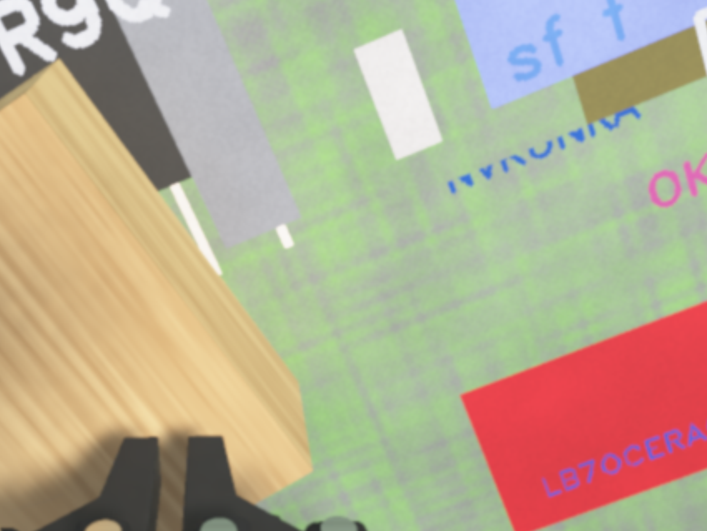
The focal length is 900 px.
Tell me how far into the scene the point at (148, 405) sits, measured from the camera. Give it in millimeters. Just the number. 143
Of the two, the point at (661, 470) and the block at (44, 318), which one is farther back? point at (661, 470)
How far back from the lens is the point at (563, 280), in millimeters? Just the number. 177
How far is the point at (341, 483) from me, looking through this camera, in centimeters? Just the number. 19
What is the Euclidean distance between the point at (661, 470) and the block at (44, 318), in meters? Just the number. 0.13
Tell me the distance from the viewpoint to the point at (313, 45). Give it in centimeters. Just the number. 15
